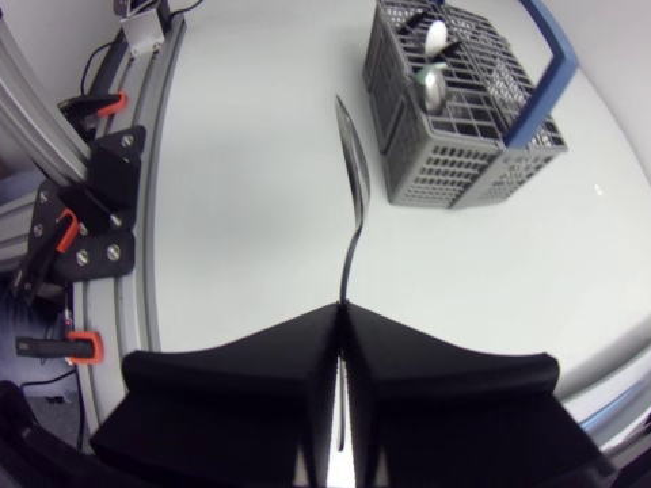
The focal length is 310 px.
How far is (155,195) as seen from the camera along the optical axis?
28.9cm

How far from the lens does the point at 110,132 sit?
0.894 feet

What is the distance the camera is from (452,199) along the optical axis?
29.1 centimetres

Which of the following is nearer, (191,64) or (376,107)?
(376,107)

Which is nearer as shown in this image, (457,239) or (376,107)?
(457,239)

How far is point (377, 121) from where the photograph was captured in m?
0.317

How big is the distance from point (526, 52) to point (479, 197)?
18.48 inches

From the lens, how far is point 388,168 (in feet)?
0.968

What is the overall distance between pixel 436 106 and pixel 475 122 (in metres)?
0.034

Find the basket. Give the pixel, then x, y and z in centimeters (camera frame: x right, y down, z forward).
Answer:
(468,115), at (10.7, -9.6, 19.9)

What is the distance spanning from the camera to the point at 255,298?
0.265 metres

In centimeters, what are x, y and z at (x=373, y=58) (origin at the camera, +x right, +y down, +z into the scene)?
(5.3, -21.4, 30.8)

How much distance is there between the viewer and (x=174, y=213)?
0.286 metres

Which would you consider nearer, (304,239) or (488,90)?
(488,90)

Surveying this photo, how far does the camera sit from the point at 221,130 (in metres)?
0.321

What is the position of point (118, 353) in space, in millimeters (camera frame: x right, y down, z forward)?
(-175, 93, 206)

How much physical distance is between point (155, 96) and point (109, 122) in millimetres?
65

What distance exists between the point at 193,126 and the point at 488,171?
31.9 cm
